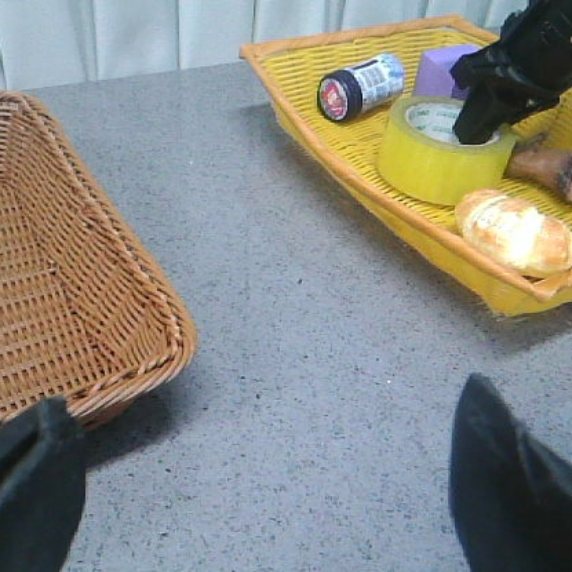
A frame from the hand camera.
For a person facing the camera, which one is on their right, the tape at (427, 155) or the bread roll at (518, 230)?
the tape

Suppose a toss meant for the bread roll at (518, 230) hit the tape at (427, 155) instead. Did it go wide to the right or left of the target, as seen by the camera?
left

